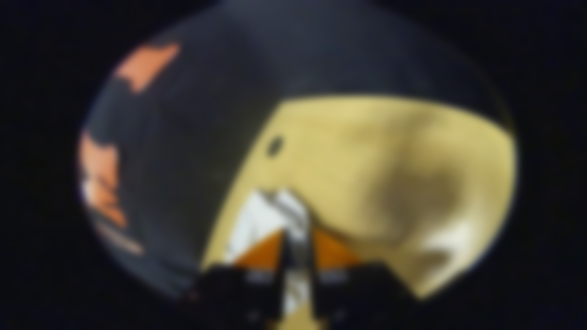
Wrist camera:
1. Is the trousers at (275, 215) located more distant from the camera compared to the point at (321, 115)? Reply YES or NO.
NO
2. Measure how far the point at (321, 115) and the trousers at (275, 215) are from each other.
~0.203 m
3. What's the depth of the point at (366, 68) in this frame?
~0.287 m
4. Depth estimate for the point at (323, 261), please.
~0.081 m
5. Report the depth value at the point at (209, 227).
~0.423 m
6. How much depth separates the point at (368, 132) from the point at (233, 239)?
~0.064 m
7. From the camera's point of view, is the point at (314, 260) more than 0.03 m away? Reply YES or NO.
YES
